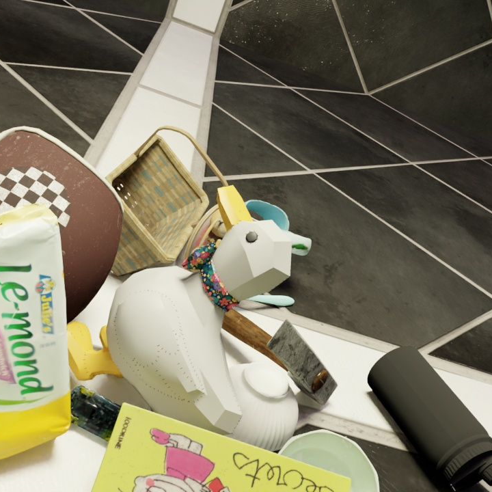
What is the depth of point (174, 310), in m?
0.60
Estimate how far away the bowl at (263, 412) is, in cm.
75.6
